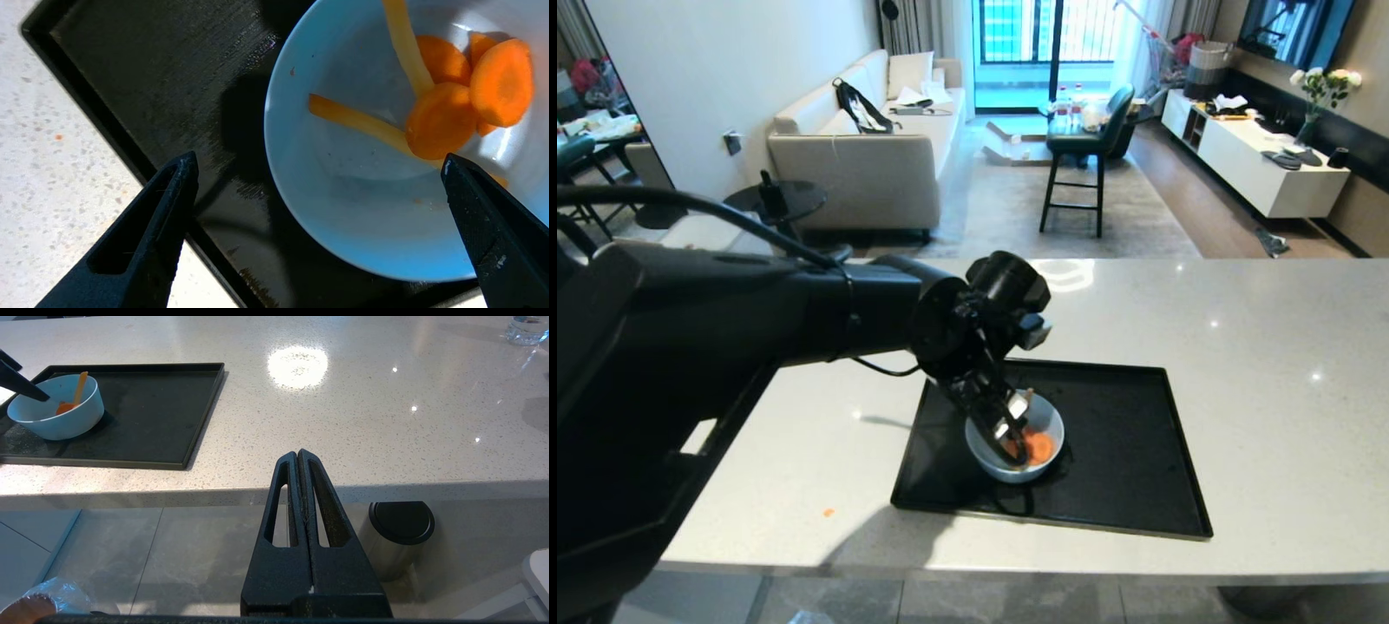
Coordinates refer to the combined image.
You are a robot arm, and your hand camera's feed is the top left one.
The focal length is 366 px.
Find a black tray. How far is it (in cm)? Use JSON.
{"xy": [144, 72], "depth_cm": 17.6}
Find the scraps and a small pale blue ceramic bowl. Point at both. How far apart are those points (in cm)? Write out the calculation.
Scraps: pixel (446, 100), depth ≈ 13.6 cm
Small pale blue ceramic bowl: pixel (380, 223), depth ≈ 17.1 cm
Gap in the image plane ≈ 5.3 cm
Depth gap = 17.1 - 13.6 = 3.5 cm
Total distance = √(gap in the image plane² + depth gap²) = √(5.3² + 3.5²) = 6.4 cm
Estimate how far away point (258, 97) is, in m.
0.173
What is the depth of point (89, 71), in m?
0.182
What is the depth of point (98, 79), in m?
0.182
